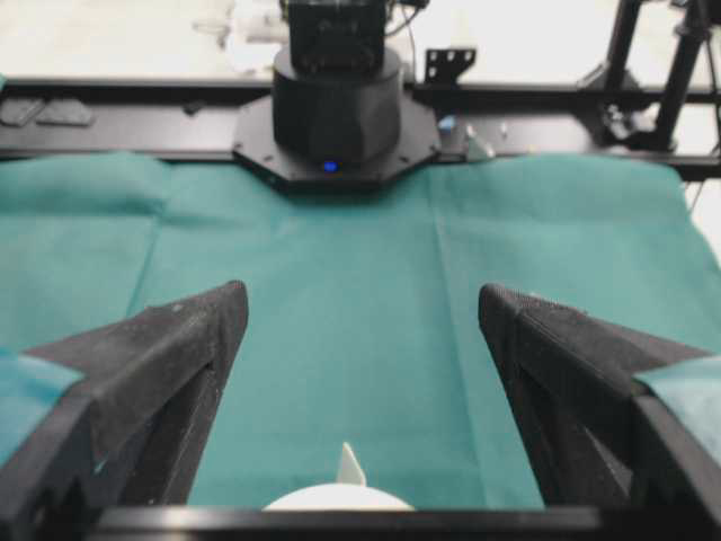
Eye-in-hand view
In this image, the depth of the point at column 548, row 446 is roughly 13.1 cm.
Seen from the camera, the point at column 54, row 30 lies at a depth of 308.5 cm.
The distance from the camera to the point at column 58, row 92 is 82.4 cm.
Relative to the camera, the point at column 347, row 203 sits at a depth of 63.9 cm.
